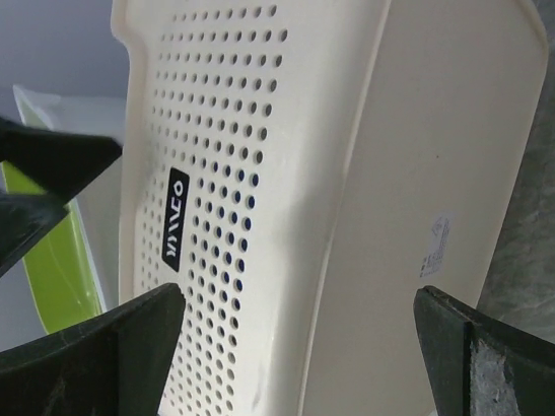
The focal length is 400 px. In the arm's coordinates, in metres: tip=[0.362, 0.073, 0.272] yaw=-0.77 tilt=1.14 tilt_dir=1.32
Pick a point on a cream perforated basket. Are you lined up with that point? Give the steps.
Cream perforated basket: at (323, 149)
Spot straight below the gripper: (543, 267)
Offset right in the image ≈ -0.001 m
Offset up in the image ≈ 0.053 m
Image right, in the arm's axes = (cos(yaw), sin(yaw)) = (cos(-0.77), sin(-0.77)) = (0.718, -0.696)
Image up, in the arm's axes = (-sin(yaw), cos(yaw)) = (0.696, 0.718)
Move = offset right × image right + offset up × image up = -0.001 × (0.718, -0.696) + 0.053 × (0.696, 0.718) = (0.036, 0.039) m
Target = tip + move = (0.362, 0.073) + (0.036, 0.039) = (0.398, 0.112) m
Distance to move = √(0.036² + 0.039²) = 0.053 m
Lined up (within 0.02 m)? 0.053 ≥ 0.02, so no
